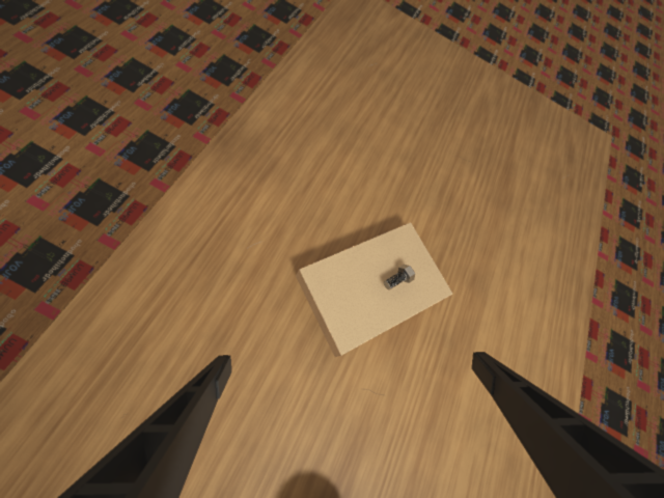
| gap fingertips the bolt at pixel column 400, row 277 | 26 centimeters |
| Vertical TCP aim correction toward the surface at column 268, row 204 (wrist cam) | up |
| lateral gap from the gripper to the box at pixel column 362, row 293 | right by 3 centimeters |
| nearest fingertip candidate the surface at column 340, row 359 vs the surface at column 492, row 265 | the surface at column 340, row 359 |
